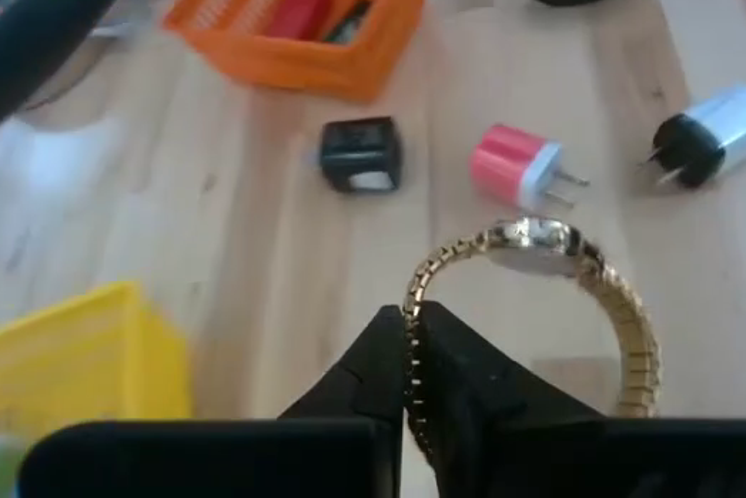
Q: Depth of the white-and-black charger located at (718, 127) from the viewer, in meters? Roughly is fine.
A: 0.19 meters
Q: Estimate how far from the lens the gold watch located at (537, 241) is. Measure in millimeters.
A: 103 millimeters
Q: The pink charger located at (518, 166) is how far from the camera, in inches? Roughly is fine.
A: 8 inches
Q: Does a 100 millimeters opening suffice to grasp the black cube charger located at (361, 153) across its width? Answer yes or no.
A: yes
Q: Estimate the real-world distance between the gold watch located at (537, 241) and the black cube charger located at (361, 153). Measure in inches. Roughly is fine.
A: 6 inches
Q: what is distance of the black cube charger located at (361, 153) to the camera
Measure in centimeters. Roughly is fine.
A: 24 centimeters
